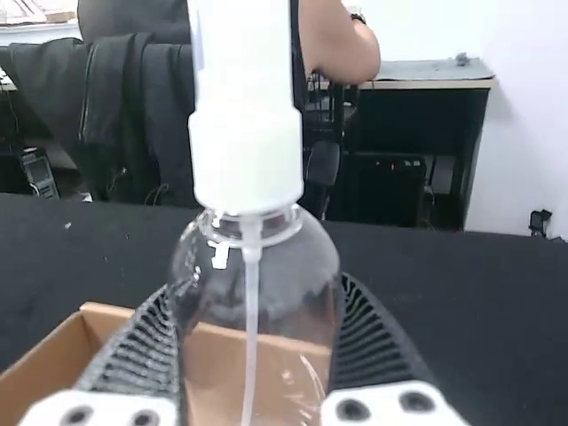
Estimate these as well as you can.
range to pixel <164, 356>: 9.3 cm.
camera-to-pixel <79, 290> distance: 29.1 cm.
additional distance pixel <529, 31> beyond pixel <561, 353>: 110.9 cm.
